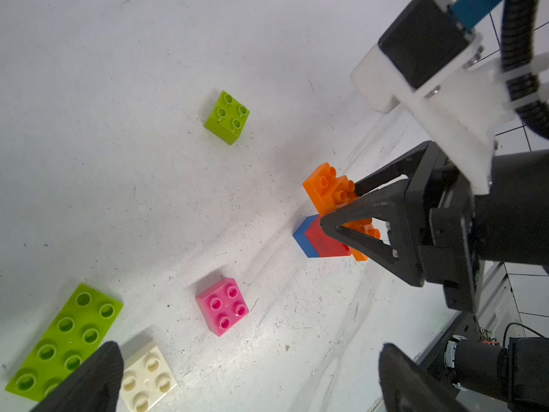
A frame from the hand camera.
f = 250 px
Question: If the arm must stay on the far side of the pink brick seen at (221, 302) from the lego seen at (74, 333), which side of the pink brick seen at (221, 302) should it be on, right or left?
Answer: Right

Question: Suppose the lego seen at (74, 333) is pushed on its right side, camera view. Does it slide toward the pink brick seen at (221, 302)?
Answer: No

